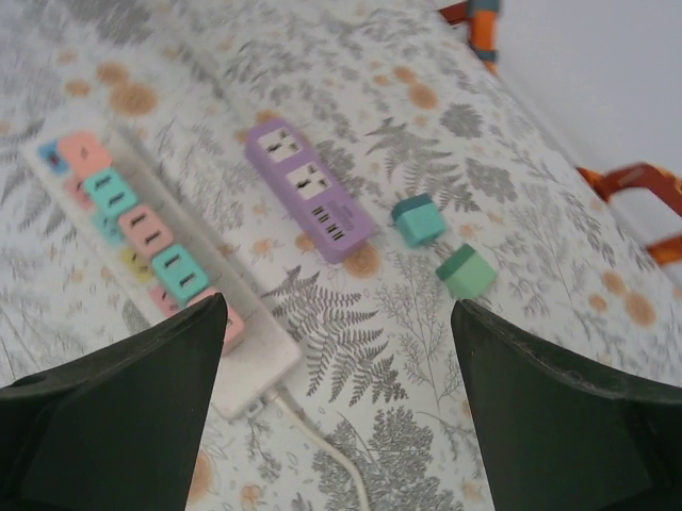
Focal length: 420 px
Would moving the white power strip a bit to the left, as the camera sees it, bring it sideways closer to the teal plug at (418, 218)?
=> no
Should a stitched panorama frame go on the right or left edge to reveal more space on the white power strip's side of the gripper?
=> left
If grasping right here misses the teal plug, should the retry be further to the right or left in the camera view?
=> right
